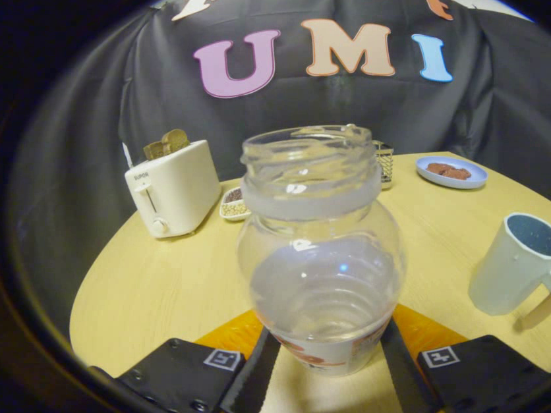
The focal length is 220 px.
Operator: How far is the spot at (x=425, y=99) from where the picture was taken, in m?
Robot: About 0.594m from the camera.
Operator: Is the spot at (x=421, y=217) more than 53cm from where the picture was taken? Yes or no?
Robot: no
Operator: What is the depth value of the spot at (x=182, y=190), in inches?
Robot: 14.2in.
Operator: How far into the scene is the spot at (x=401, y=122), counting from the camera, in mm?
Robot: It's about 657mm away.
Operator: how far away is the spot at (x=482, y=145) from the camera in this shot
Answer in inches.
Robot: Maybe 24.9in.
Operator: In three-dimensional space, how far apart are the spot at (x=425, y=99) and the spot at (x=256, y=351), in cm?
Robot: Looks like 95.7cm.
